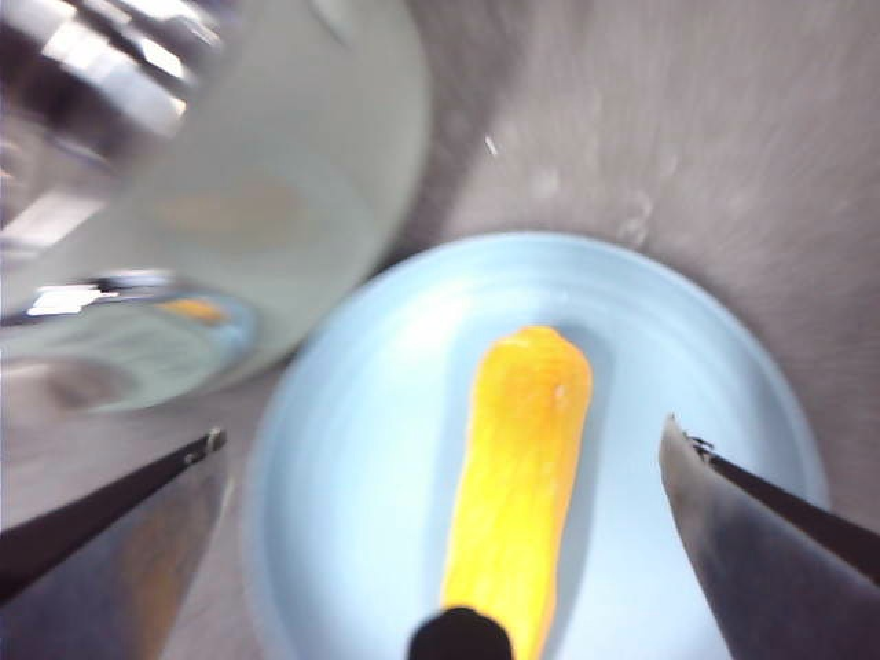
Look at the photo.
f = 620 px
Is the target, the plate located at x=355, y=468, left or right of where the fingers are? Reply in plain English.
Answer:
From the hand's current position, the plate located at x=355, y=468 is to the left.
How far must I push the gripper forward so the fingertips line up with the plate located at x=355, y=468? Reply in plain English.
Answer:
Looking down the gripper's axis, the fingertips are behind the plate located at x=355, y=468 by 10.5 cm.
